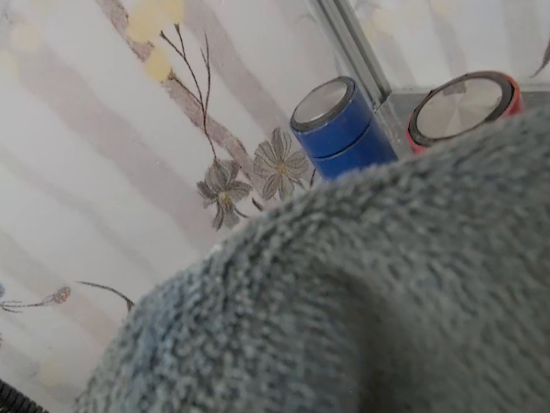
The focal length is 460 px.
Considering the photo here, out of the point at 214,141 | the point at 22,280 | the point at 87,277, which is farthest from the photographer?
the point at 214,141

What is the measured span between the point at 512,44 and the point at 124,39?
47.4 cm

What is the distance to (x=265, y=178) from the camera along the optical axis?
0.742 m

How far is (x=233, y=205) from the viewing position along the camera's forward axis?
71.8 centimetres

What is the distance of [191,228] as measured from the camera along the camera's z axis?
684 millimetres

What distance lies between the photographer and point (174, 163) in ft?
2.137

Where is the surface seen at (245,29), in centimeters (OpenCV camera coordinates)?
(-4.7, -23.1, 67.8)

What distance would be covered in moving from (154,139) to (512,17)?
0.449 m

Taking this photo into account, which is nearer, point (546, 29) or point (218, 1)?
point (546, 29)

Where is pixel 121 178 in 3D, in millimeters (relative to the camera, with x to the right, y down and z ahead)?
(-211, -35, 611)

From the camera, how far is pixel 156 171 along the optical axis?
637mm

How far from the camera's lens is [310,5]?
730mm

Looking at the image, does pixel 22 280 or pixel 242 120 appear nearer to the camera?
pixel 22 280

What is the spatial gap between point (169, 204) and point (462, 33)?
0.434 m

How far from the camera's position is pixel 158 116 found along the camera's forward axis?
2.054 ft

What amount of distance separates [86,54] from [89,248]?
0.766 feet

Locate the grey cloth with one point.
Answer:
(354, 348)

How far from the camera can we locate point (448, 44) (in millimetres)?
678
